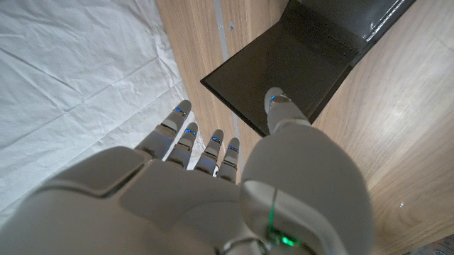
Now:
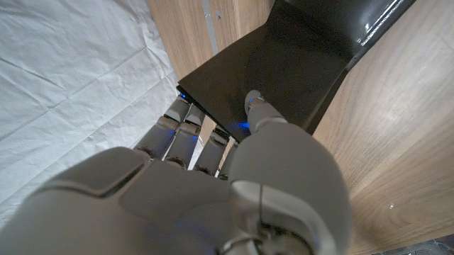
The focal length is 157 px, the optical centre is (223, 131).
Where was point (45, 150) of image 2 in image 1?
[57, 153]
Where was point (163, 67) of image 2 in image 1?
[172, 76]
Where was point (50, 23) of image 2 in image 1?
[74, 32]
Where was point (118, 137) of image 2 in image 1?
[126, 142]
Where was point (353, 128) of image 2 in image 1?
[360, 126]
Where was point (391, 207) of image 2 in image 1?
[401, 205]
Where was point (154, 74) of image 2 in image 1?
[163, 83]
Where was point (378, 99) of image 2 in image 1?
[383, 96]
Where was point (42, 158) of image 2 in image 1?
[53, 160]
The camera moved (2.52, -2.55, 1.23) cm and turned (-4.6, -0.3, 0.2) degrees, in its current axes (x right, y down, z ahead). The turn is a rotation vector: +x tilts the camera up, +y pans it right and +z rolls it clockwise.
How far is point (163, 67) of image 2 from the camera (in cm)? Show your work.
In image 1: (172, 76)
Lens distortion: small, but non-square pixels can throw off triangulation
Estimated depth ≈ 56.0 cm
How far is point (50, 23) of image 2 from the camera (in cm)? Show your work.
In image 1: (74, 32)
Lens distortion: small, but non-square pixels can throw off triangulation
Estimated depth ≈ 33.3 cm
